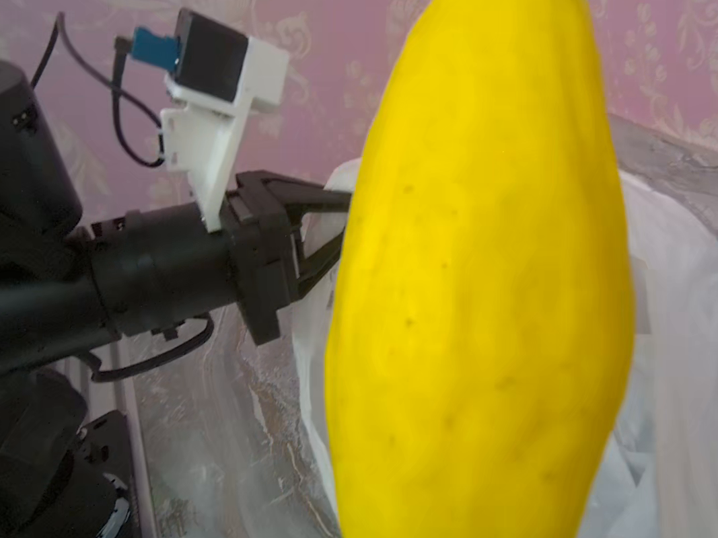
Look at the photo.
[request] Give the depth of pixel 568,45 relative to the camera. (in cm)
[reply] 6.4 cm
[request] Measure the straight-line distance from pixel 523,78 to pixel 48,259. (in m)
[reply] 0.224 m
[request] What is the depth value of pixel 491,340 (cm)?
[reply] 5.5 cm
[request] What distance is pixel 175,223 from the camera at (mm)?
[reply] 256 mm
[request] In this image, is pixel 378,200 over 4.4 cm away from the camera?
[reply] yes
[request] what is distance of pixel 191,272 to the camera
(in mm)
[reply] 251 mm
